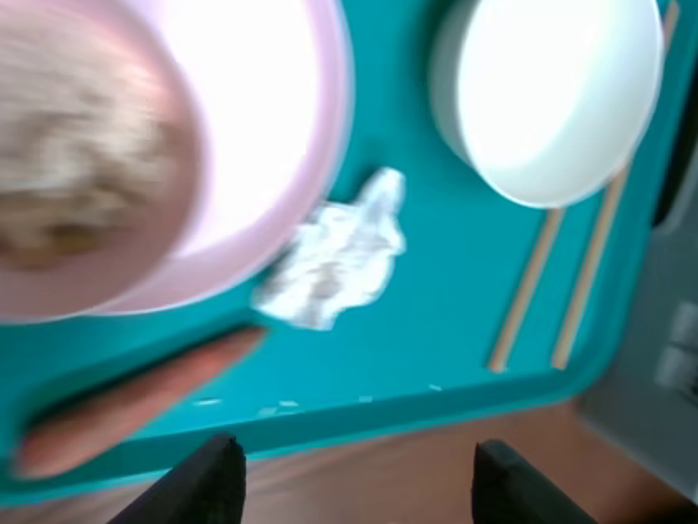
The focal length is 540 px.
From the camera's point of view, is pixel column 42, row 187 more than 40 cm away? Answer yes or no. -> no
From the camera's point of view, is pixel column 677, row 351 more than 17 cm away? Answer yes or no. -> yes
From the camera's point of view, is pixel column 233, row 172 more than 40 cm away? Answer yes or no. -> no
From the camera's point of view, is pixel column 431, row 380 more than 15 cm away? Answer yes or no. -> yes
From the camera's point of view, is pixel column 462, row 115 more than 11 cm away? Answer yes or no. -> yes
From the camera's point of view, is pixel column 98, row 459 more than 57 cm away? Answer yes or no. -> no
